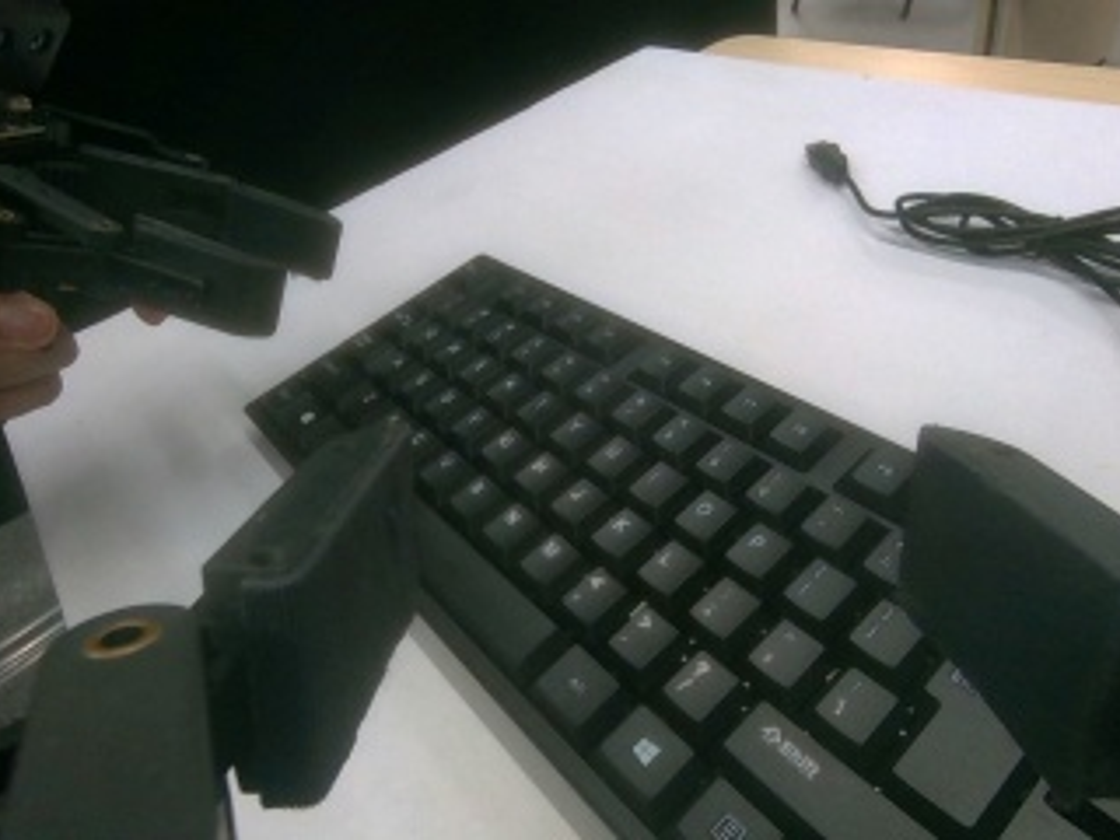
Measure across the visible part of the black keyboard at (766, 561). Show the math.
True span ~ 12.5 cm
Opposite edges: (547, 753), (901, 444)
Span in the image = sqrt((901 - 547)**2 + (753 - 444)**2) = 470 px
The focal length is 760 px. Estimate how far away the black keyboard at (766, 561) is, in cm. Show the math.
Distance = focal length * true span / span in the image = 760 * 12.5 / 470 = 20.2 cm
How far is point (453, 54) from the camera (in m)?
0.609
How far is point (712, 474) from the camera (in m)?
0.221
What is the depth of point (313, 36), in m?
0.534
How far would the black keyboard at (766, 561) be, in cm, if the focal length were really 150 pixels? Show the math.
Distance = focal length * true span / span in the image = 150 * 12.5 / 470 = 4.0 cm
